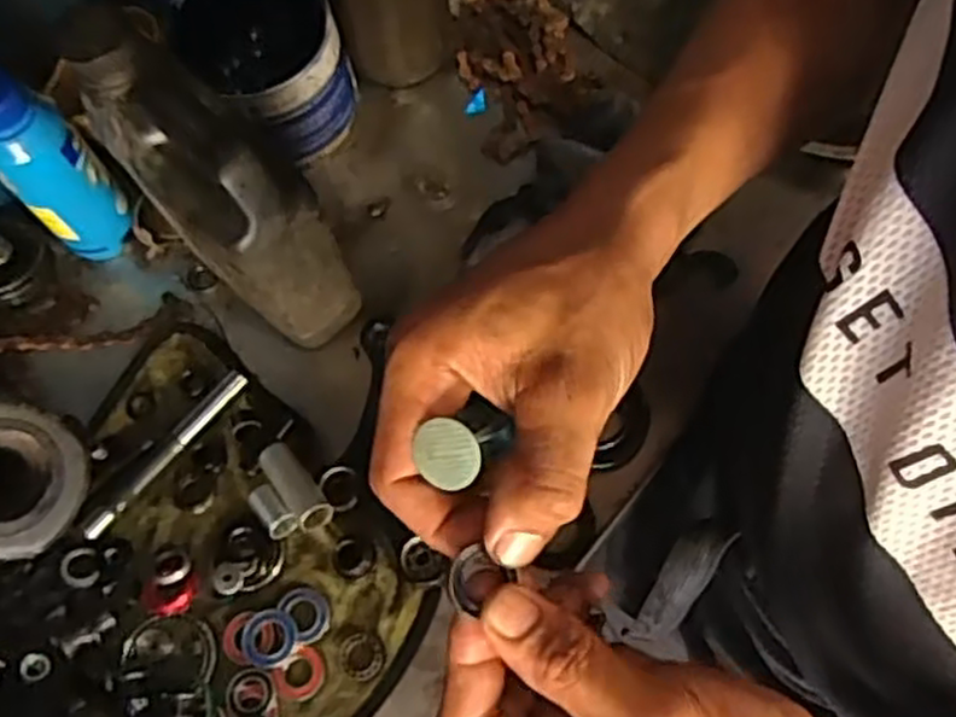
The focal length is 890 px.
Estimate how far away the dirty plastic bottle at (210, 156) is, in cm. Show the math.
Opposite edges: (70, 25), (350, 326)
Real size across the line of sight ~ 22.4 cm
Size in the image = sqrt((350 - 70)**2 + (326 - 25)**2) = 411 px
Distance = focal length * real size / size in the image = 890 * 22.4 / 411 = 48.5 cm
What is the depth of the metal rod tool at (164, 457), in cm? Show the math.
Opposite edges: (78, 535), (242, 373)
Real size across the line of sight ~ 13.6 cm
Size in the image = sqrt((242 - 78)**2 + (535 - 373)**2) = 231 px
Distance = focal length * real size / size in the image = 890 * 13.6 / 231 = 52.4 cm
